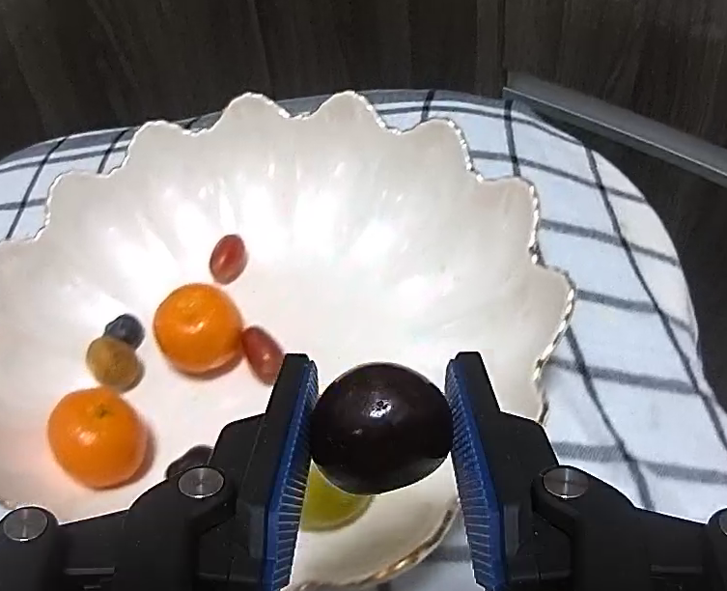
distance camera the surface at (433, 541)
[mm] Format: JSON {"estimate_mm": 174}
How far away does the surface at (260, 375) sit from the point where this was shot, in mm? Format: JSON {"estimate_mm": 285}
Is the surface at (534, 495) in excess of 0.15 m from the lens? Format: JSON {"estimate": false}
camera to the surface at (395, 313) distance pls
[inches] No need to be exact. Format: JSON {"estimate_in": 12}
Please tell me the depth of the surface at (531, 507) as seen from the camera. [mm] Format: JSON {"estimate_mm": 75}
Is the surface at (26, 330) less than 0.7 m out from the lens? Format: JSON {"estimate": true}
